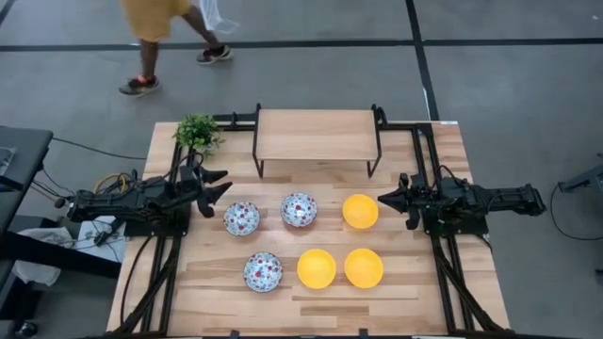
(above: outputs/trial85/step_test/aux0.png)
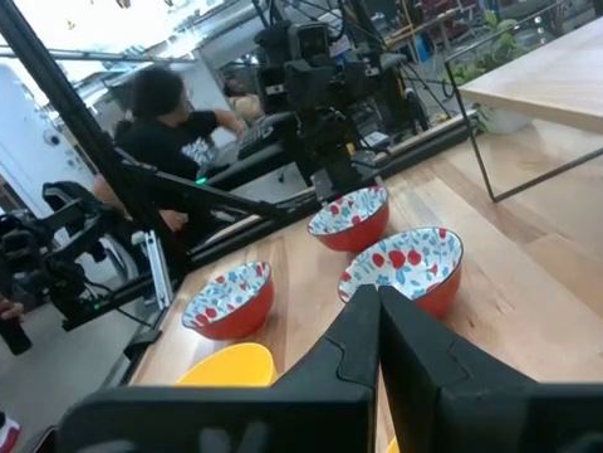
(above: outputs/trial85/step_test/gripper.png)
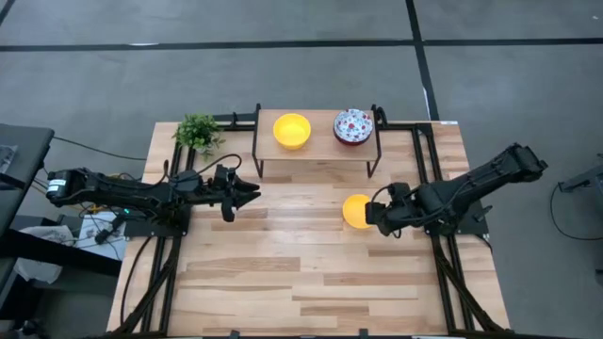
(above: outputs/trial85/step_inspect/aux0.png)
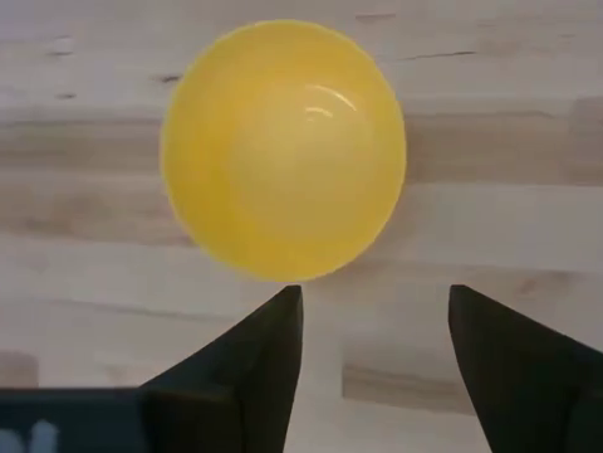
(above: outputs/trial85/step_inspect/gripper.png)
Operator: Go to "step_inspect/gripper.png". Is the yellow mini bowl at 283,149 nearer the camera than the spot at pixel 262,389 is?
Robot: no
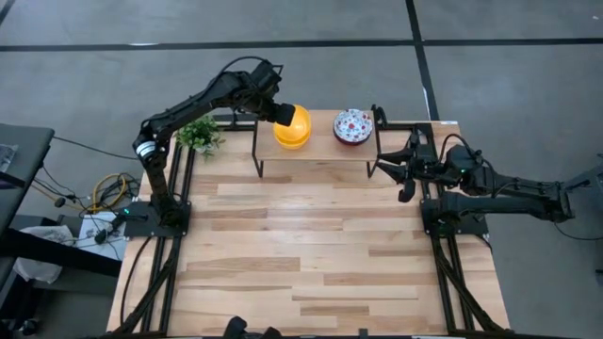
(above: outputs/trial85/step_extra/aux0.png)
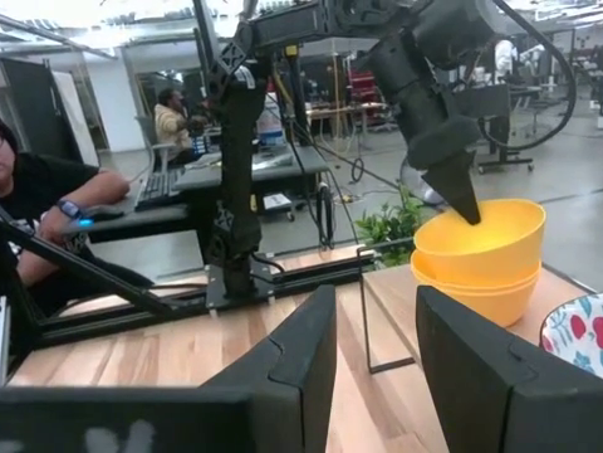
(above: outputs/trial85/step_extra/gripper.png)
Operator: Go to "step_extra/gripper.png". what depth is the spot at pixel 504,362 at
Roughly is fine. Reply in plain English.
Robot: 0.06 m from the camera.
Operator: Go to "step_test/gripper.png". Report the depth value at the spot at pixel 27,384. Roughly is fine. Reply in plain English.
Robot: Looks like 3.19 m.
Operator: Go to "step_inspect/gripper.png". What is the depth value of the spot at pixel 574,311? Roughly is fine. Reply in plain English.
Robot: About 0.20 m.
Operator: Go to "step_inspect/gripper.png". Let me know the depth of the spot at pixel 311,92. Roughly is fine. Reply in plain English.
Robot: Around 0.22 m.
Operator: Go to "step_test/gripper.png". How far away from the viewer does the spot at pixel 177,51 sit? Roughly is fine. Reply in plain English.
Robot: The depth is 4.45 m.
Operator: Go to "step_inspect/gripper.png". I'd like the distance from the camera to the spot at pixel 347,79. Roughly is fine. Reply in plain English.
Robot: Maybe 0.19 m.
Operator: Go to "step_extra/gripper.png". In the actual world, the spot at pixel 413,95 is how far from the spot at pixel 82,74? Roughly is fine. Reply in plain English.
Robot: Just about 4.81 m.
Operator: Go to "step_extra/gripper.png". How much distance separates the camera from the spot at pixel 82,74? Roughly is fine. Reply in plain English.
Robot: It's 4.35 m away.
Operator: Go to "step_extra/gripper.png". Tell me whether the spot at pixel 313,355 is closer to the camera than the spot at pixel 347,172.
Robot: yes
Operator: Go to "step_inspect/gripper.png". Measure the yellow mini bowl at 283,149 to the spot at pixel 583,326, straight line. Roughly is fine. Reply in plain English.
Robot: Just about 0.19 m.
